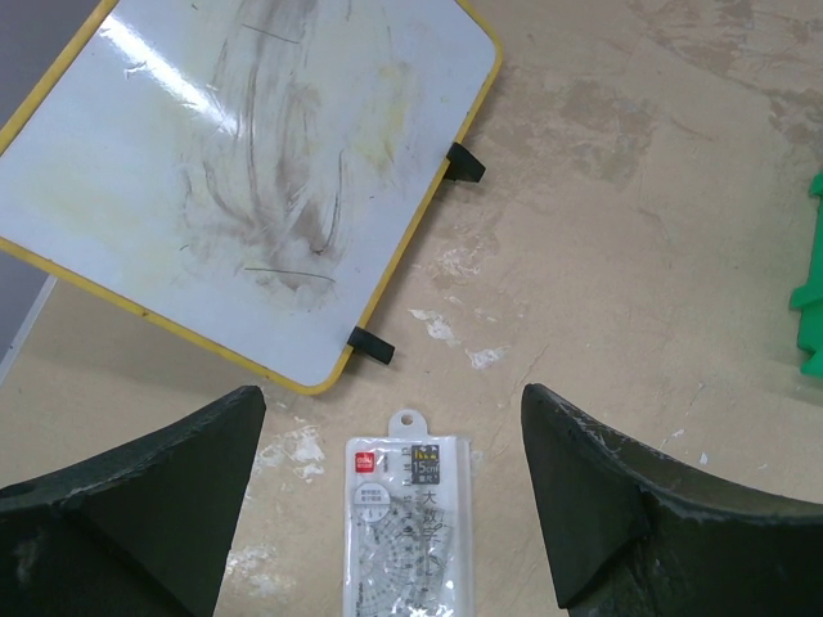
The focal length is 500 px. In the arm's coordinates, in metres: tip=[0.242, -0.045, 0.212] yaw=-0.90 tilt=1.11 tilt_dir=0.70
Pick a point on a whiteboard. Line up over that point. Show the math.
Whiteboard: pixel (226, 170)
Where the gripper would land: (416, 430)
Error right in the image ≈ -0.104 m
Error up in the image ≈ 0.140 m
Image right, in the arm's axes = (cos(yaw), sin(yaw)) = (cos(-0.90), sin(-0.90)) = (0.622, -0.783)
Image up, in the arm's axes = (-sin(yaw), cos(yaw)) = (0.783, 0.622)
Move = error right × image right + error up × image up = -0.104 × (0.622, -0.783) + 0.140 × (0.783, 0.622) = (0.045, 0.169) m
Goal = tip + move = (0.242, -0.045) + (0.045, 0.169) = (0.287, 0.124) m
Distance to move = √(0.045² + 0.169²) = 0.175 m
Lined up before the move (within 0.02 m)? 0.175 ≥ 0.02, so no
